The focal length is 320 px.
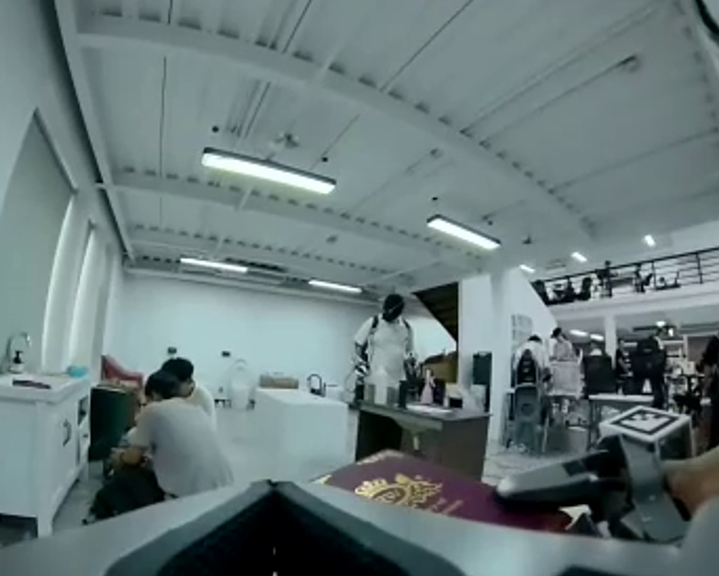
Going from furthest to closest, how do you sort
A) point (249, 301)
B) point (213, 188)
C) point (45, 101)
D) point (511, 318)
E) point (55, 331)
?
1. point (511, 318)
2. point (249, 301)
3. point (213, 188)
4. point (55, 331)
5. point (45, 101)

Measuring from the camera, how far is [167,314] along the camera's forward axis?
4.215 m

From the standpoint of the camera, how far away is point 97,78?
1.690 m

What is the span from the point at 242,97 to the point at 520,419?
16.381 ft

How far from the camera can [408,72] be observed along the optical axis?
85.15 inches

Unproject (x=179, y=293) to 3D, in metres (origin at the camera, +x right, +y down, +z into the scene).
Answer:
(-2.748, 0.042, 4.368)

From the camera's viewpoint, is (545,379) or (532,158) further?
(545,379)

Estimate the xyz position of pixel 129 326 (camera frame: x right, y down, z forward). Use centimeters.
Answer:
(-342.5, 54.5, 391.2)

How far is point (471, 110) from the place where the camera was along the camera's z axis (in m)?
2.531

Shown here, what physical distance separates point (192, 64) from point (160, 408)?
232.8 cm

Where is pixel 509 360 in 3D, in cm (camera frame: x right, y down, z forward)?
(254.1, 114.8, 525.8)

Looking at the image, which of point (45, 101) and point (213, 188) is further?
point (213, 188)

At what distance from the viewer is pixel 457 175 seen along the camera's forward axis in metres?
3.472

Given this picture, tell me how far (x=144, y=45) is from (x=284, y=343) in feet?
14.489

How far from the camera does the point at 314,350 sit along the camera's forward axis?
5320 millimetres

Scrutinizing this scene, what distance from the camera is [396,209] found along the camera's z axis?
4274 mm

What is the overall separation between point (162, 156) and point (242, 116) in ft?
3.662

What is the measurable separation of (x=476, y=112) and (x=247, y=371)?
4427 millimetres

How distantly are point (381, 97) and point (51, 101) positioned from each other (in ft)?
7.866

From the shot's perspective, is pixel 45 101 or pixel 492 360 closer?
pixel 45 101

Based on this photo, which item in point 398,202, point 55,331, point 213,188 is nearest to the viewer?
point 55,331

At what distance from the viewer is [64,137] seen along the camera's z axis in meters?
1.739

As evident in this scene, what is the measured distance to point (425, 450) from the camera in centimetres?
208.9
